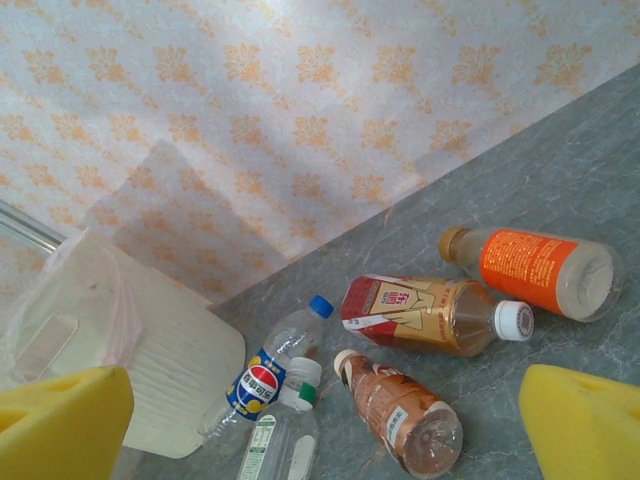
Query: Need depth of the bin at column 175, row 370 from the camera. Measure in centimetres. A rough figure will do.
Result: 53 centimetres
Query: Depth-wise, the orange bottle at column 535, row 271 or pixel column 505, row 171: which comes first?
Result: the orange bottle at column 535, row 271
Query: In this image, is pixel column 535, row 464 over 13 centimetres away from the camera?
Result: yes
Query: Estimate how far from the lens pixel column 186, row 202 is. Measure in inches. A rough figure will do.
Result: 27 inches
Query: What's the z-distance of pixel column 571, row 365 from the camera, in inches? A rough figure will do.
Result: 11 inches
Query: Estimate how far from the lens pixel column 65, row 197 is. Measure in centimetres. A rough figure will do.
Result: 71 centimetres
